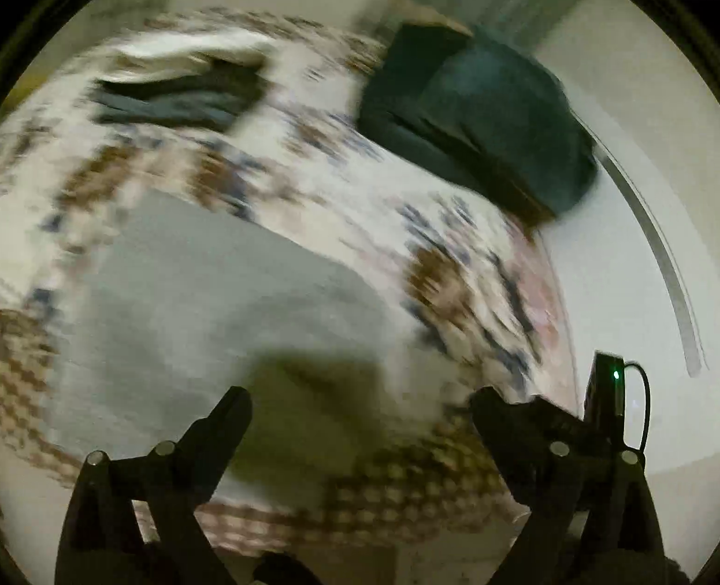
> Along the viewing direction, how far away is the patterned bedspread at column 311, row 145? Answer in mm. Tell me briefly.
488 mm.
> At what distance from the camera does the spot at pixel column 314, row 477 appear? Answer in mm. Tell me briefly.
Approximately 252 mm.
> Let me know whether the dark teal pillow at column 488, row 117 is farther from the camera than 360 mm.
yes
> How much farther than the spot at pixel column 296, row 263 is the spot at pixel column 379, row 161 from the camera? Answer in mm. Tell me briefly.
Around 191 mm, I think.
